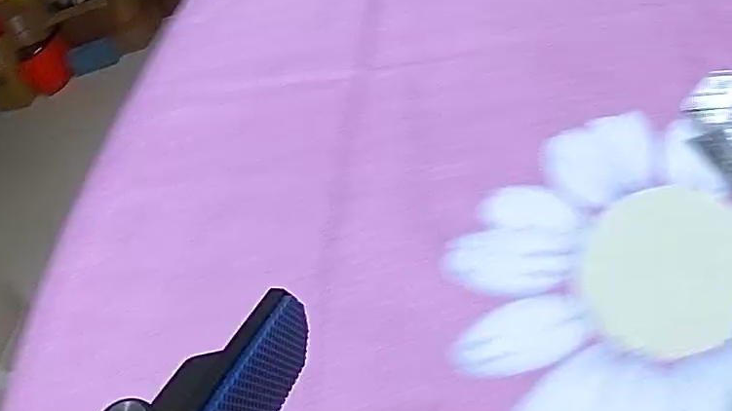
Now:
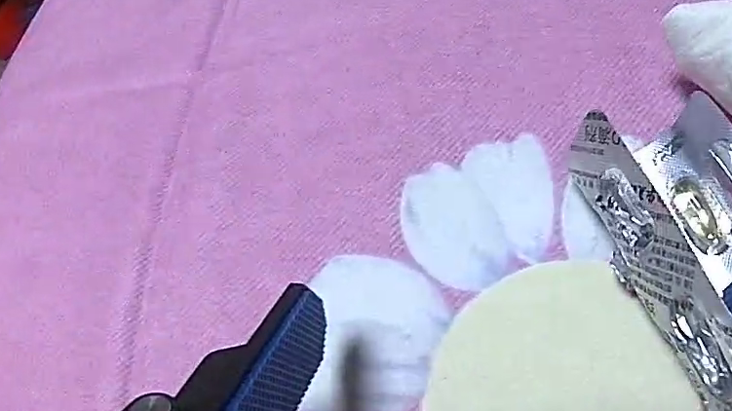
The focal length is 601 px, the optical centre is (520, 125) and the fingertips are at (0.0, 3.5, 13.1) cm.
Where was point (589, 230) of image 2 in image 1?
[688, 167]
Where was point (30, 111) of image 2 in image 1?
[190, 98]
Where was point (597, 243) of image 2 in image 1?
[700, 173]
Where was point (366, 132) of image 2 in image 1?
[524, 109]
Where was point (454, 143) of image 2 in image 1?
[588, 115]
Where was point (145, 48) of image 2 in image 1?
[306, 52]
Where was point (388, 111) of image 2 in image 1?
[538, 96]
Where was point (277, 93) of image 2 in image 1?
[442, 83]
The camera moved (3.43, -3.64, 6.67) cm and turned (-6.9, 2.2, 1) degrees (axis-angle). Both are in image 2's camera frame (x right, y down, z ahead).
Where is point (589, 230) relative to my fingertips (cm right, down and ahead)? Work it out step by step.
Match in image 1: (688, 167)
Lens distortion: small
Corrected for the turn = (688, 167) rotated by (6.9, -2.2, -1) degrees = (663, 92)
Shift in y = 92 - 230 = -138 px
Pixels from centre = 92 - 125 = -33 px
Depth = (focal length · move down - pixels from centre · move ahead) / shift = (601 · (-3.64) - (-33) · 6.67) / (-138) = (-2187.64 - (-220.11)) / (-138) = -1967.53 / (-138) = 14.3 cm
Right of the camera = (x - centre x) · depth / focal length = (589 - 520) · 14.3 / 601 = 1.6 cm
Down from the camera = (y - centre y) · depth / focal length = (230 - 125) · 14.3 / 601 = 2.5 cm
Offset = (right, down, depth) - fingertips = (1.6, 2.5, 14.3) - (0.0, 3.5, 13.1) = (1.6, -1.0, 1.2) cm
Between the fingers? maybe
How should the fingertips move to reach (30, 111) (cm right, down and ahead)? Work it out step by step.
Match in image 1: (190, 98)
Lens distortion: too large to triangulate
Depth by eye ≈ 19.5 cm
Right of the camera ≈ -21.2 cm
Down from the camera ≈ -0.6 cm
Offset = (right, down, depth) - fingertips = (-21.2, -0.6, 19.5) - (0.0, 3.5, 13.1) = (-21.2, -4.1, 6.4) cm
Between the fingers? no
